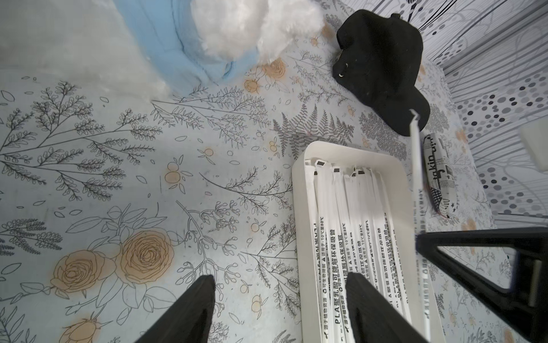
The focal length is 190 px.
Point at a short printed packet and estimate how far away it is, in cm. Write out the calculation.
Location: (438, 175)
Edges: (431, 133), (446, 218)
Size in the image = sqrt((446 - 431)^2 + (218 - 133)^2) = 86 px
Actual size ≈ 15.7 cm
Depth = focal length * actual size / size in the image = 190 * 15.7 / 86 = 34.7 cm
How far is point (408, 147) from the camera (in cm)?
39.1
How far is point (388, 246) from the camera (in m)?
0.27
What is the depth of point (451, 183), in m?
0.36
